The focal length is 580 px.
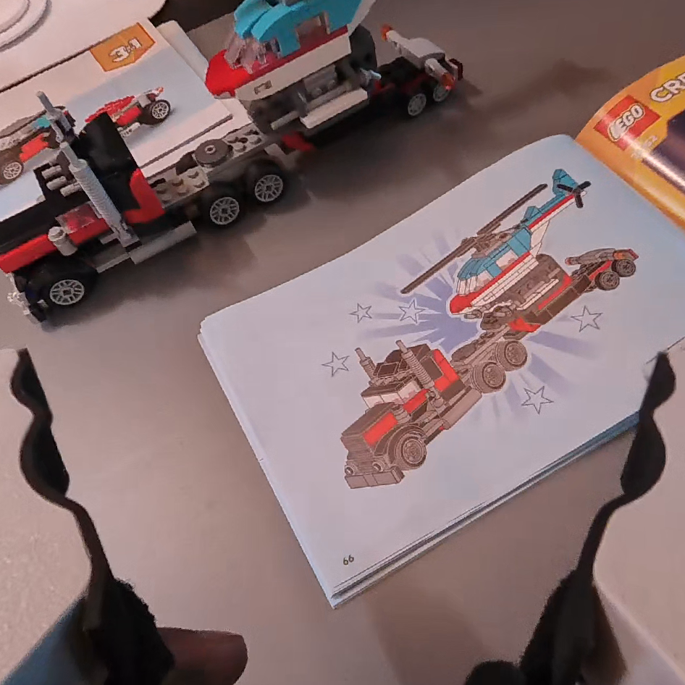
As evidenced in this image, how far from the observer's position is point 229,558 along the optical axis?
20.2 centimetres

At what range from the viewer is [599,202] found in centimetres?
25.3

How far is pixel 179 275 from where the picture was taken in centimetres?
27.7

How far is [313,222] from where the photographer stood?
0.925 ft

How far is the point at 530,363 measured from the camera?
0.730ft

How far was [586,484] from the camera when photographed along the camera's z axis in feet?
0.648

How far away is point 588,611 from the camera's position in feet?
0.221

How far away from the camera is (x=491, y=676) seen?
5.7cm

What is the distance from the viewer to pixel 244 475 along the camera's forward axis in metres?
0.218
